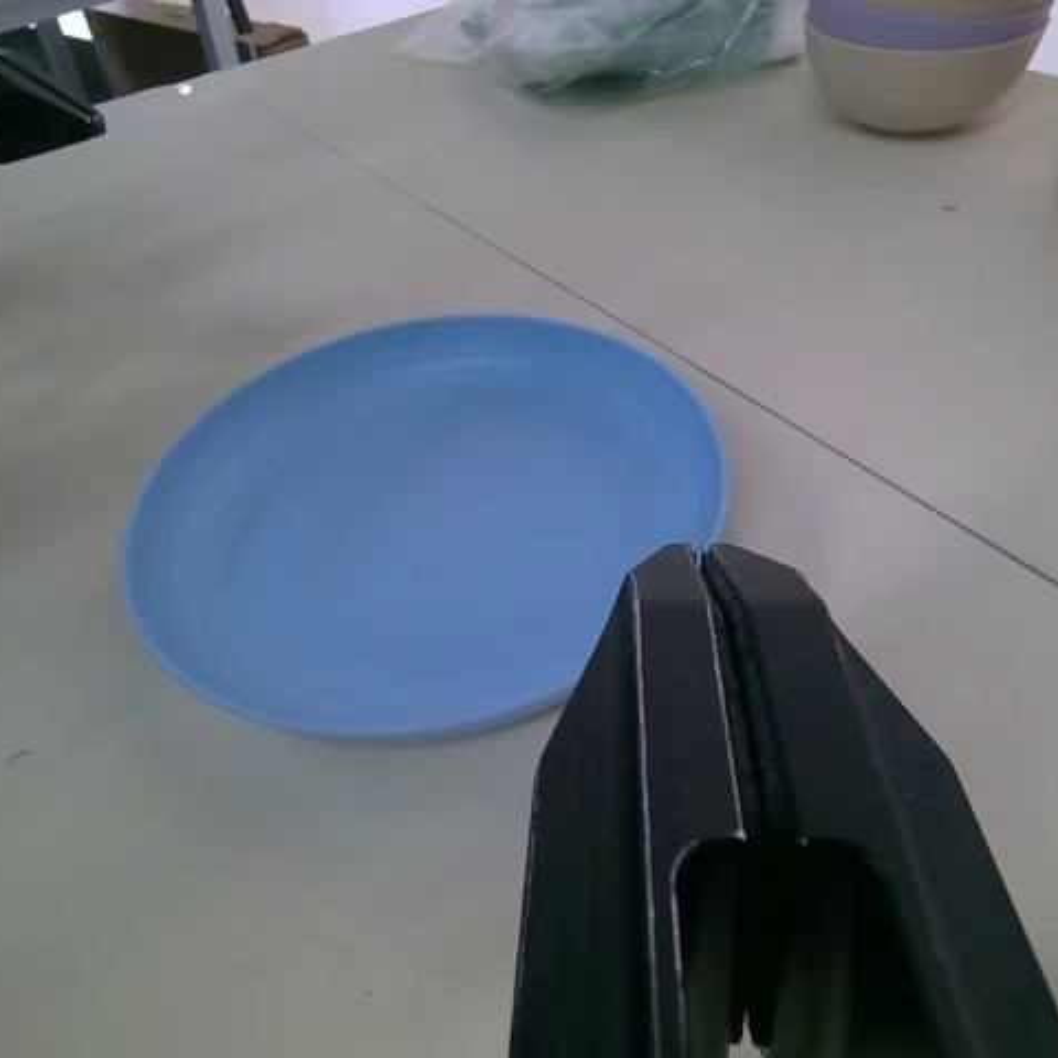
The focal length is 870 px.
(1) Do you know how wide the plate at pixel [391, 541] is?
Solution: 19.2 cm.
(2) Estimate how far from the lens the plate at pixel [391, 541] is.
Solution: 29.2 cm.
